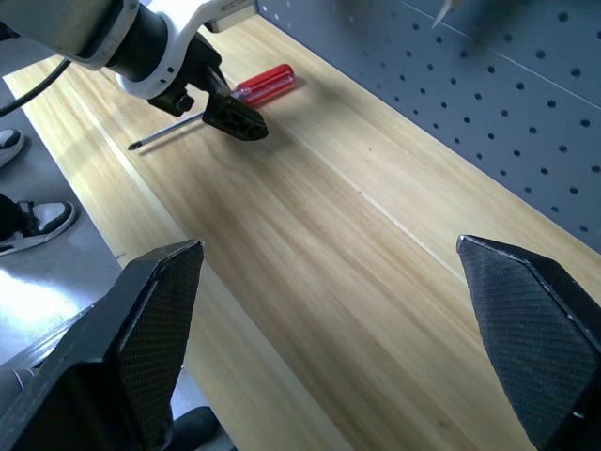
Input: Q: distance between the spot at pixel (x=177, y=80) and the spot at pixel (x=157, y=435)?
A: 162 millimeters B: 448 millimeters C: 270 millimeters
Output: C: 270 millimeters
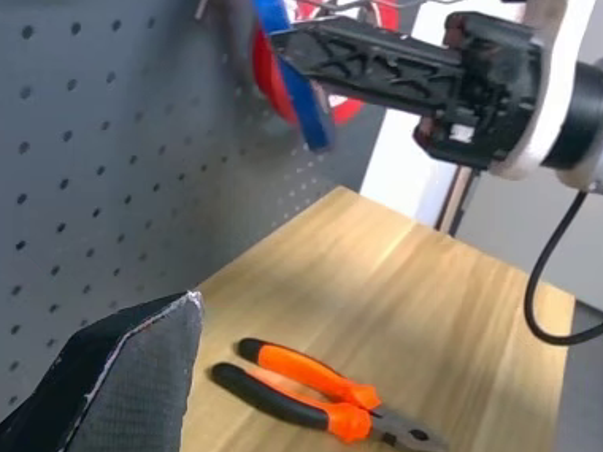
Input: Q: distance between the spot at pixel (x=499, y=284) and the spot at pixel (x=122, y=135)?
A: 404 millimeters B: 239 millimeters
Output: A: 404 millimeters
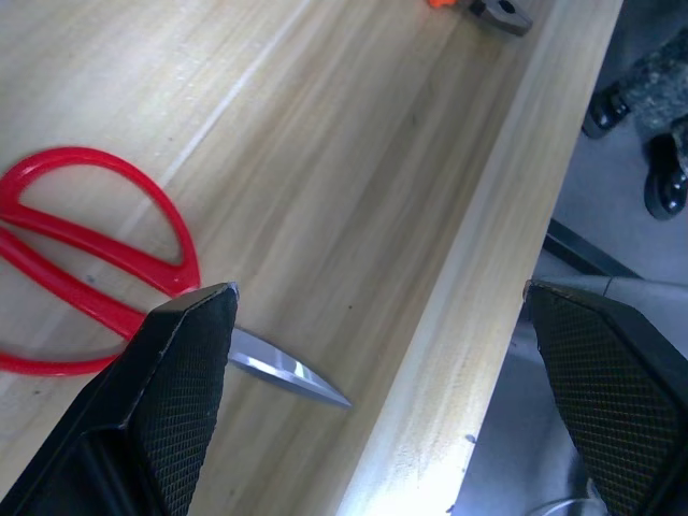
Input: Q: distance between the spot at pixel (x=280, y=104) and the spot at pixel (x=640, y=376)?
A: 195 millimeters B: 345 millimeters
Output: A: 195 millimeters
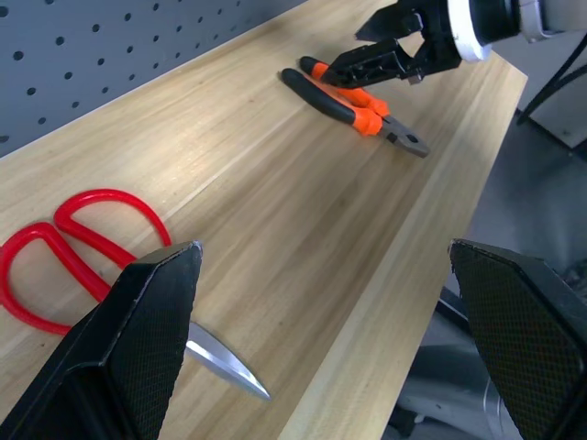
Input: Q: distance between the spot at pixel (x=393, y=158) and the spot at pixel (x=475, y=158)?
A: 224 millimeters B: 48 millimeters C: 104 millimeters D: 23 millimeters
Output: C: 104 millimeters
